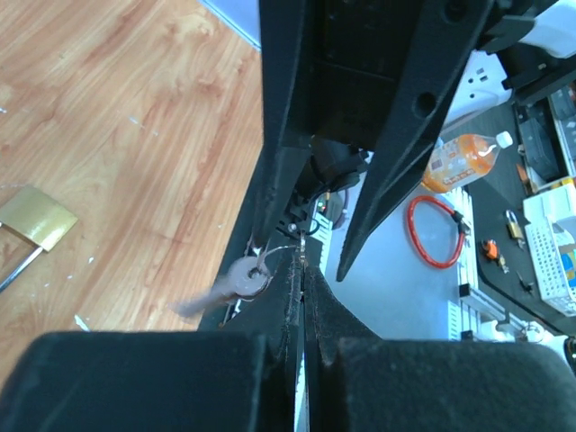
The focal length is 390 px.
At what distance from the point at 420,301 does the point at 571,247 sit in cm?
91.4

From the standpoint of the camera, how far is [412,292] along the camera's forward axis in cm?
73.6

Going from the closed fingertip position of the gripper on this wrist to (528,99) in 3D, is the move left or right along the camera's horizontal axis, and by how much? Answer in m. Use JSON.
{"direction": "right", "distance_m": 0.282}

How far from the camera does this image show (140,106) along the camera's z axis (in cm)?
52.1

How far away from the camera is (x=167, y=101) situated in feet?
1.806

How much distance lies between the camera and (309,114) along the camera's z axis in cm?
19.0

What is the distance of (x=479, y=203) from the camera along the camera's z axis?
1110 millimetres

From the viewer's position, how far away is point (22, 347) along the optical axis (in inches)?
13.89

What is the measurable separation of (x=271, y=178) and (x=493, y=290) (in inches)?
38.98

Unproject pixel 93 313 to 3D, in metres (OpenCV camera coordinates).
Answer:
(-0.196, 0.099, 0.397)

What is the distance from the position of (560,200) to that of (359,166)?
3737 mm

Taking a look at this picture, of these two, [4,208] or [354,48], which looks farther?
[4,208]

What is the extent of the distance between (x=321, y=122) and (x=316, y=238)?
1.415 ft

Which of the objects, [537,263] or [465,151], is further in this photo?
[537,263]

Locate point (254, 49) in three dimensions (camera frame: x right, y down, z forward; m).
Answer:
(-0.061, -0.304, 0.712)

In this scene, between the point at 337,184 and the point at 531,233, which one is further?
the point at 531,233

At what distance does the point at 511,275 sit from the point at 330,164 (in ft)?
2.770

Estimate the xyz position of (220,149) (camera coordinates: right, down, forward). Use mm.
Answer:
(-98, -97, 577)

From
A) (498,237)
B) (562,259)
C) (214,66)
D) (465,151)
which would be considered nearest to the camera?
(214,66)

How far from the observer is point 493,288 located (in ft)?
3.204

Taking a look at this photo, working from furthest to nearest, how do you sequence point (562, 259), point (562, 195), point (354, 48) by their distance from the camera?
point (562, 195)
point (562, 259)
point (354, 48)

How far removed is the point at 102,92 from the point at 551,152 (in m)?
5.088

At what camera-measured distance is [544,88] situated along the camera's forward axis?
1.420 feet

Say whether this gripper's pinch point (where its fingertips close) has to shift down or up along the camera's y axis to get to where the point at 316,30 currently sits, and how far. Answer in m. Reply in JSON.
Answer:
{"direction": "up", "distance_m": 0.098}

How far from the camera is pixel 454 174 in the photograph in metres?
0.846

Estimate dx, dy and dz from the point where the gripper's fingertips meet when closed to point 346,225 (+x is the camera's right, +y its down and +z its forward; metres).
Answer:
(0.100, -0.003, 0.539)

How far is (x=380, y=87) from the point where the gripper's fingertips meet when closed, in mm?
91
